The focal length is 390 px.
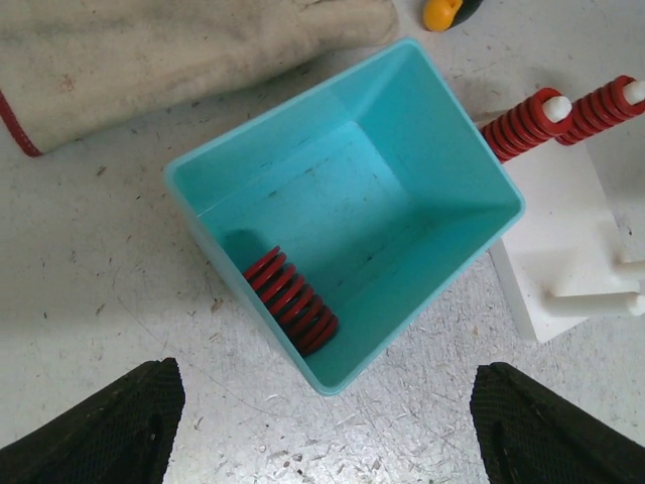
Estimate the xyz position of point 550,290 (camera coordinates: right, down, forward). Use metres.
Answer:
(0.156, 0.031, 0.274)

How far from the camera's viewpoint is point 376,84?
0.723 ft

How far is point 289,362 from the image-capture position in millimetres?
218

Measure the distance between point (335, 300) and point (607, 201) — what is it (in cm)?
24.6

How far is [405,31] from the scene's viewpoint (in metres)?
0.292

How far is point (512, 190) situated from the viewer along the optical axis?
0.202 m

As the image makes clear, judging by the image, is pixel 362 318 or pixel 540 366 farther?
pixel 540 366

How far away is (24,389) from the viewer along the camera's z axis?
17.6 centimetres

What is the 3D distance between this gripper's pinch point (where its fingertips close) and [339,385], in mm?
58

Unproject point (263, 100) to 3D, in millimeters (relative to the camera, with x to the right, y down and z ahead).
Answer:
(-40, -90, 242)

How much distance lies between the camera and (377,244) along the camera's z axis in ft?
0.809

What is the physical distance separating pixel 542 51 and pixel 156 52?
1.041ft

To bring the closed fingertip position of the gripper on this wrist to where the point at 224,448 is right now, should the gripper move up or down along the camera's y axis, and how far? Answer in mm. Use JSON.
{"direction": "down", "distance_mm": 69}

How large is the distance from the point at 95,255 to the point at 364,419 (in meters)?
0.171

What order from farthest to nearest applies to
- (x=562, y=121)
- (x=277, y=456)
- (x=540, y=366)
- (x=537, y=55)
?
(x=537, y=55) → (x=540, y=366) → (x=562, y=121) → (x=277, y=456)

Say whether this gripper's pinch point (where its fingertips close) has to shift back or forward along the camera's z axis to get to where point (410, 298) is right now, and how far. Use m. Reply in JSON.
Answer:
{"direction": "forward", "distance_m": 0.089}

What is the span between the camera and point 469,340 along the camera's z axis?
26.2 centimetres

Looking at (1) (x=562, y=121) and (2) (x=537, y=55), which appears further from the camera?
(2) (x=537, y=55)

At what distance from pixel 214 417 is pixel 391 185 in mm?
173

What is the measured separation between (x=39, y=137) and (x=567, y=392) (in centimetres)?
36.3

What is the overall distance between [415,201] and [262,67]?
125mm

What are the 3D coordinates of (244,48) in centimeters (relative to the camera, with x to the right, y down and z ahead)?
(-4.7, -11.0, 21.6)

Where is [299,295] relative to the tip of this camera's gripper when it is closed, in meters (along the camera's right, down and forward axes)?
(-0.015, -0.009, 0.102)

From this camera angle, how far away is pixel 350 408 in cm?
22.5

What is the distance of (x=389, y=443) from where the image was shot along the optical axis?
0.755 feet

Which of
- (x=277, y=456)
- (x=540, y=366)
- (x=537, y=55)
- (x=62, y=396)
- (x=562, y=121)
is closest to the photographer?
(x=62, y=396)
